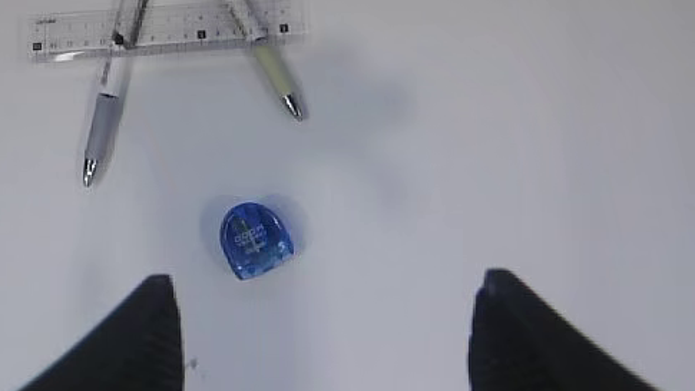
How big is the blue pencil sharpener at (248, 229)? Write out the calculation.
Real size ≈ 3.9 cm
Edges: (238, 207), (269, 270)
Apparent size = √((269 − 238)² + (270 − 207)²) = 70 px
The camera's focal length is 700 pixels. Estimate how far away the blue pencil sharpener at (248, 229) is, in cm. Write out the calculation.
Distance = focal length × real size ÷ apparent size = 700 × 3.9 ÷ 70 = 39.0 cm
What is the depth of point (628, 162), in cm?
40.6
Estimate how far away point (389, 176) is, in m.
0.412
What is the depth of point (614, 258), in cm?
39.8
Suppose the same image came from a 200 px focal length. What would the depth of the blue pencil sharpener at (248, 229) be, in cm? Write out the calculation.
Distance = focal length × real size ÷ apparent size = 200 × 3.9 ÷ 70 = 11.1 cm
